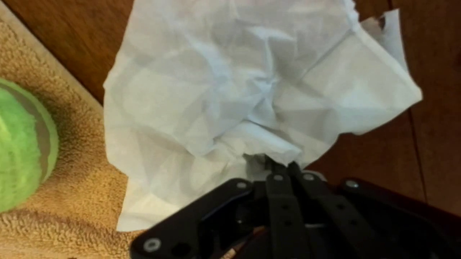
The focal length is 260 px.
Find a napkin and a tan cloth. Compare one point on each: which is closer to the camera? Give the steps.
Napkin: pixel (216, 96), depth ≈ 13.1 cm
Tan cloth: pixel (85, 169), depth ≈ 15.9 cm
Comparison: 13.1 < 15.9
Answer: napkin
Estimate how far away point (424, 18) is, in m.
0.13
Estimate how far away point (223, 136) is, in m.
0.14
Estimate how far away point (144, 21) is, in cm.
12.4
